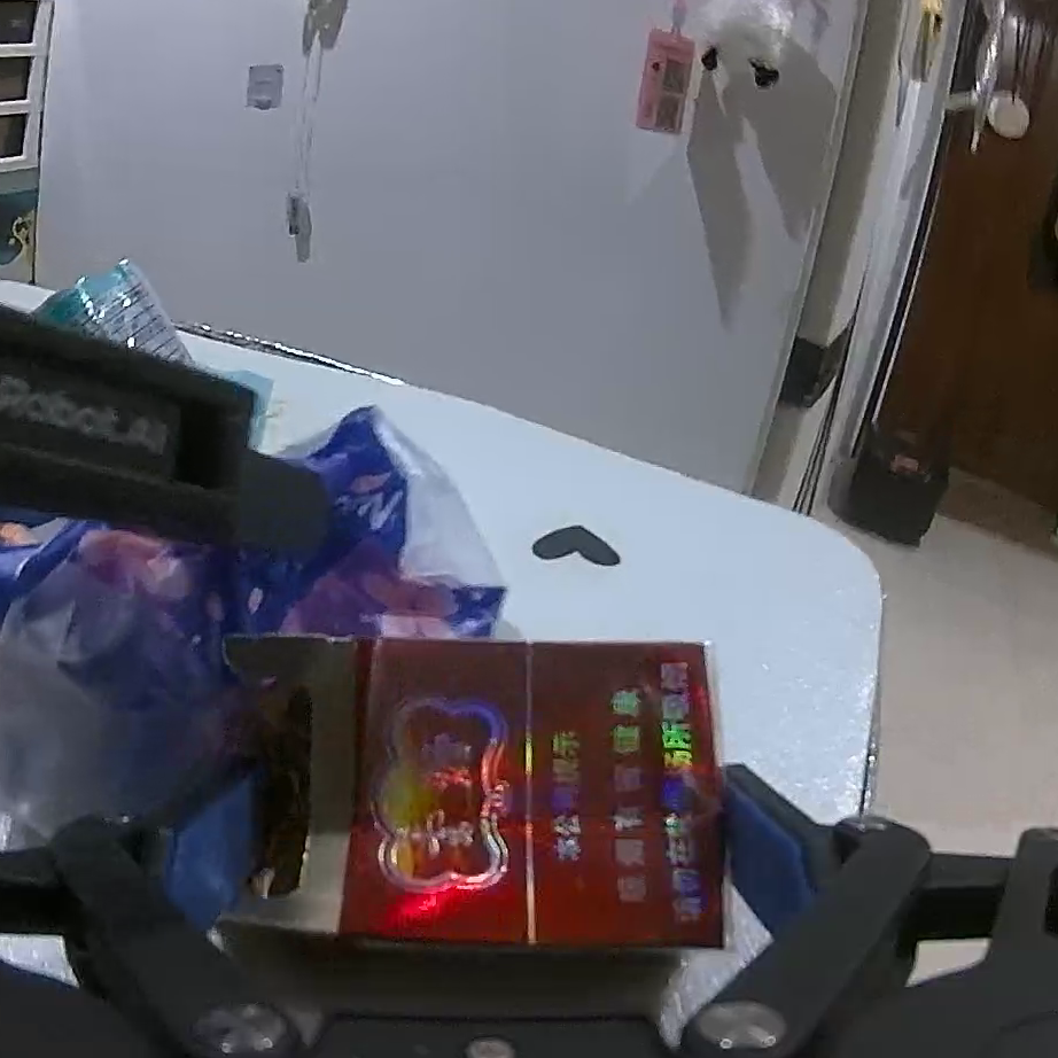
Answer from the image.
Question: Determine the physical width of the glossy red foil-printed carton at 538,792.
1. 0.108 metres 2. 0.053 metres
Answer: 2.

